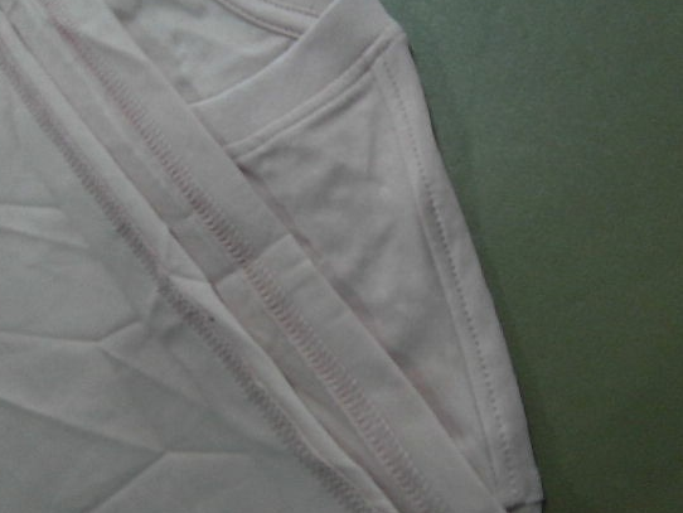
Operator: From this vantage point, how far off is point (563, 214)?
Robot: 150 millimeters
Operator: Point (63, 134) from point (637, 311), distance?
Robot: 176 millimeters
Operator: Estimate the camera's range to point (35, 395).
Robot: 187 millimeters
